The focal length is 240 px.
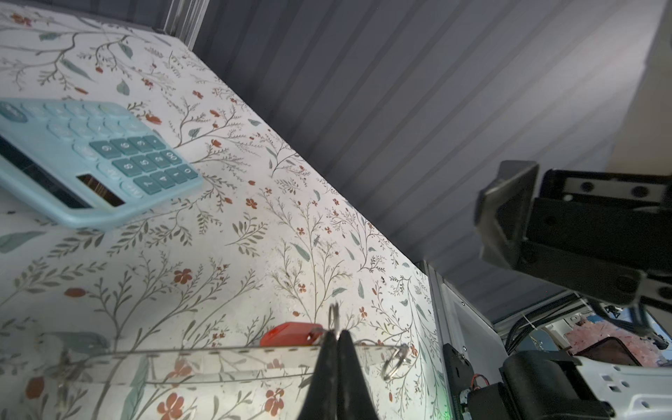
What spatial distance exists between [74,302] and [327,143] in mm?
452

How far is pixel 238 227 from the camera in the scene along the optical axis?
0.917ft

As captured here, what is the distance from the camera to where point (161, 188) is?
22.3 centimetres

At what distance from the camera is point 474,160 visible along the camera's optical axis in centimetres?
47.9

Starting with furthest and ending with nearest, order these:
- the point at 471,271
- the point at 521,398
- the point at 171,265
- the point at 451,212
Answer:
the point at 471,271 > the point at 451,212 > the point at 521,398 > the point at 171,265

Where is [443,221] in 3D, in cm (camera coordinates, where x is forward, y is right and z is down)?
(54.9, 25.1, 2.4)

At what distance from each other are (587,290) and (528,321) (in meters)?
0.62

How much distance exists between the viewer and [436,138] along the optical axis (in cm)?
47.7

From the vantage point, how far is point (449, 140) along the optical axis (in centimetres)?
47.4

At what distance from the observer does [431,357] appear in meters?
0.38

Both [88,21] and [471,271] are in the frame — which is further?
[471,271]

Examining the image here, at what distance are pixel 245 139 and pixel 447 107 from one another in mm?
376

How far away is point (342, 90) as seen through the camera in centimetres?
47.8

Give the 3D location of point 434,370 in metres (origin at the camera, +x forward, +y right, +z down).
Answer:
(0.363, 0.151, 0.230)

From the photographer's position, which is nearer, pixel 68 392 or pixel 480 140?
pixel 68 392

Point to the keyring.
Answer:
[289,335]

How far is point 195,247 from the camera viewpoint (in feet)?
0.76

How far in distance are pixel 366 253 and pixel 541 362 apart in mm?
265
